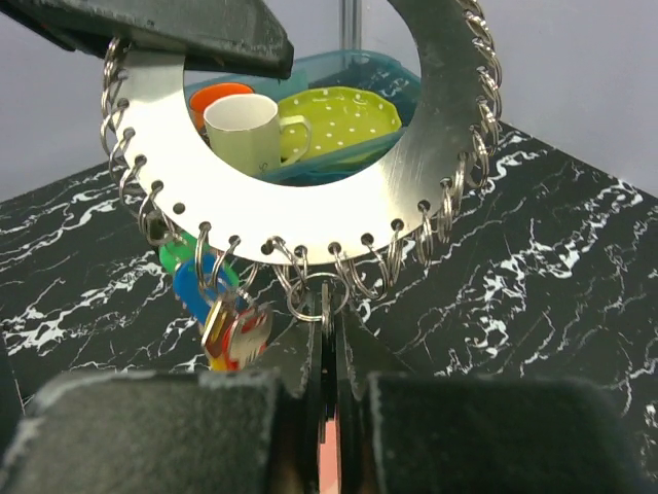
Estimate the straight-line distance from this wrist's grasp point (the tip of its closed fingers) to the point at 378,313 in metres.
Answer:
0.263

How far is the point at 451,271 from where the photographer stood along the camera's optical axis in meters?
0.438

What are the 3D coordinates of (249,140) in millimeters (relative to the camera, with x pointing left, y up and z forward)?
(90, 119, 432)

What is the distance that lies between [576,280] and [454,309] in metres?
0.141

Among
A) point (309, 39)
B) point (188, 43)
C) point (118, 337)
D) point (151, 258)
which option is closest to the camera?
point (188, 43)

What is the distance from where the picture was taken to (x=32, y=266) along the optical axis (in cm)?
45.5

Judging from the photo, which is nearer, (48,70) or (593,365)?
(593,365)

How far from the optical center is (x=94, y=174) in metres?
0.566

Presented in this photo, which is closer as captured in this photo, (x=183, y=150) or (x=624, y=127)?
(x=183, y=150)

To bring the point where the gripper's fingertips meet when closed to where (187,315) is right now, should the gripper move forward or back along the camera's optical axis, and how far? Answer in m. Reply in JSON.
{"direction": "forward", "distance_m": 0.257}

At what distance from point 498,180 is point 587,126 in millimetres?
144

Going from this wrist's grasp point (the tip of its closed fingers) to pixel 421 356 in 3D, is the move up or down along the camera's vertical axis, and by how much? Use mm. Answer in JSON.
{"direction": "down", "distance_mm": 78}

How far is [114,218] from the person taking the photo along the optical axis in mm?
504

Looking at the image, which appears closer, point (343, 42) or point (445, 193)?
point (445, 193)

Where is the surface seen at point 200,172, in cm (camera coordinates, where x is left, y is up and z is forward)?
(4.6, 2.8, 14.1)

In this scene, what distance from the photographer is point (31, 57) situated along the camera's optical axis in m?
0.514

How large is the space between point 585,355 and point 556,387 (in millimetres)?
408

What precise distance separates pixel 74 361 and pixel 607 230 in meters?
0.593

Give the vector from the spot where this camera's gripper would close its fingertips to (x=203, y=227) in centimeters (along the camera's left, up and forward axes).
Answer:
(4.2, 2.7, -1.5)

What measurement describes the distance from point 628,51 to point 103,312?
0.652m

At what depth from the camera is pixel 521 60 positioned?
22.27 inches

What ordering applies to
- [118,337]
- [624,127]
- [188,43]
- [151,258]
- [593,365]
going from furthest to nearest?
1. [624,127]
2. [151,258]
3. [118,337]
4. [593,365]
5. [188,43]

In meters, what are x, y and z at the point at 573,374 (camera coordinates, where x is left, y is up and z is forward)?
(-0.215, -0.110, 0.357)

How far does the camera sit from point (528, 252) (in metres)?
0.453

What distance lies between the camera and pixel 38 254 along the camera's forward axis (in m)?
0.467

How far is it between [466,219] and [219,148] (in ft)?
0.990

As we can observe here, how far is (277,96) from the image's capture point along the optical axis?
23.83 inches
